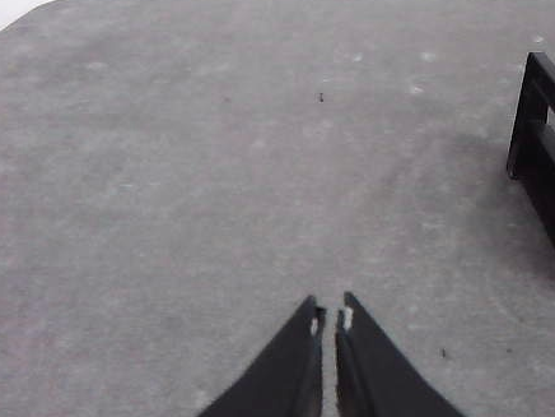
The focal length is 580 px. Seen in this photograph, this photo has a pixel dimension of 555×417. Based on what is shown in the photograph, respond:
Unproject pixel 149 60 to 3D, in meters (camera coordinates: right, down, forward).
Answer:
(-0.119, -0.139, 0.549)

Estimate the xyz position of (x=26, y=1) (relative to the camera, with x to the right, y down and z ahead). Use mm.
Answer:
(-307, -254, 730)

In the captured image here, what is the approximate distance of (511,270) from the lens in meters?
0.29

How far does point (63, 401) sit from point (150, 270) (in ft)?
0.26

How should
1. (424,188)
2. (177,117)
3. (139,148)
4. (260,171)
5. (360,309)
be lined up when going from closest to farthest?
(360,309) → (424,188) → (260,171) → (139,148) → (177,117)

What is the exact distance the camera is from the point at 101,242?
33.7 centimetres

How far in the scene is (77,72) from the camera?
21.19 inches

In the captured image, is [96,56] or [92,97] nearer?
[92,97]

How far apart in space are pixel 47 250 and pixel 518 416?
0.830 feet

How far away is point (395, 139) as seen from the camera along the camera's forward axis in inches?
15.93

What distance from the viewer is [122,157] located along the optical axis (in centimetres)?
41.0

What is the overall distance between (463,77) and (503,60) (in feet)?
0.17

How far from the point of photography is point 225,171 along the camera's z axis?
38.7 cm

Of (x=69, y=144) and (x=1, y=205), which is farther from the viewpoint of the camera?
(x=69, y=144)

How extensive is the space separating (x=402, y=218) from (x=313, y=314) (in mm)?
227

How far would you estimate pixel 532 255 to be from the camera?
0.30 metres

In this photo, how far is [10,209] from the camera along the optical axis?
14.55 inches

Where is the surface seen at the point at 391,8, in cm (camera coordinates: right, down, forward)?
(12.8, -22.6, 63.5)

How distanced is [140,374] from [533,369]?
6.66 inches

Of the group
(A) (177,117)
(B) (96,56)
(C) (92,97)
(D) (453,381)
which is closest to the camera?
(D) (453,381)

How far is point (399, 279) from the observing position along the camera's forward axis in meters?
0.29

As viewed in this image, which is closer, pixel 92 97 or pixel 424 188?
pixel 424 188

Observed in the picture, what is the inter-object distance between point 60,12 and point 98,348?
1.752ft
